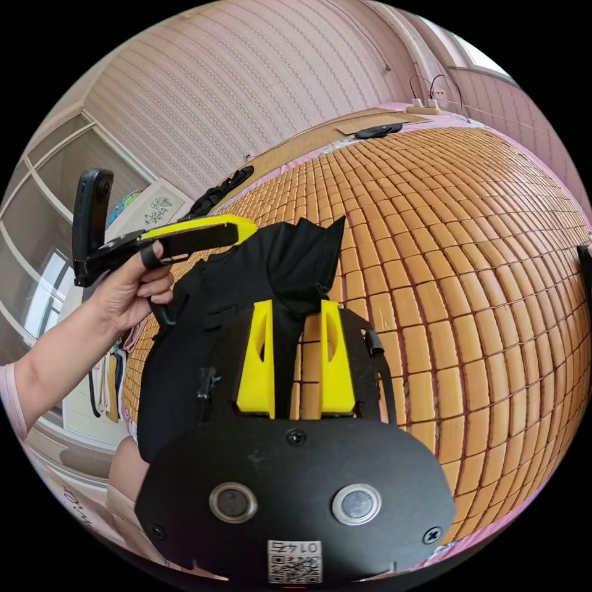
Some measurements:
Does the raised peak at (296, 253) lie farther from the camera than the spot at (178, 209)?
No.
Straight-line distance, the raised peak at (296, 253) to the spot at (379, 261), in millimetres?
125
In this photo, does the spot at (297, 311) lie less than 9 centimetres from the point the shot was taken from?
No.
